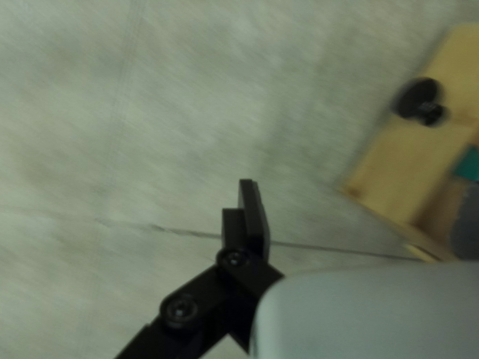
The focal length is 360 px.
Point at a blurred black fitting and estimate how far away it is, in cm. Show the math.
Pixel: (420, 101)
Opposite edges: (401, 93), (445, 107)
Size in pixels = sqrt((445 - 401)**2 + (107 - 93)**2) = 46 px
Real size ~ 3.1 cm
Depth = focal length * real size / size in pixels = 360 * 3.1 / 46 = 24.3 cm
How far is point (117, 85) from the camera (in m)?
0.228
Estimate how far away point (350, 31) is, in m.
0.262
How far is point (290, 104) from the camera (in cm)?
26.8
